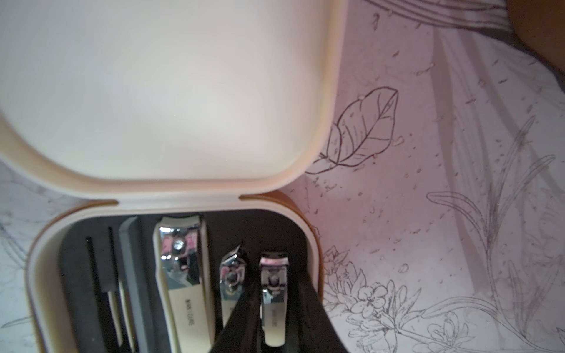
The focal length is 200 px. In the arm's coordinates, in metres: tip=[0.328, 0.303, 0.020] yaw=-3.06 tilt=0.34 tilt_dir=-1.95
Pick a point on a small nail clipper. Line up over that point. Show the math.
Small nail clipper: at (273, 301)
Where the gripper would land: (279, 285)
Offset right in the picture ≈ -0.004 m
Offset up in the picture ≈ 0.000 m
Picture right, in the arm's axes = (cos(yaw), sin(yaw)) = (cos(-3.06), sin(-3.06)) = (-0.997, -0.082)
Picture up, in the arm's axes = (-sin(yaw), cos(yaw)) = (0.082, -0.997)
Move = offset right · picture right + offset up · picture up = -0.004 · (-0.997, -0.082) + 0.000 · (0.082, -0.997) = (0.004, 0.000) m
Goal = tip + move = (0.328, 0.303) + (0.004, 0.000) = (0.332, 0.303) m
Length of the move = √(0.004² + 0.000²) = 0.004 m
Already lined up (within 0.02 m)? 0.004 < 0.02, so yes
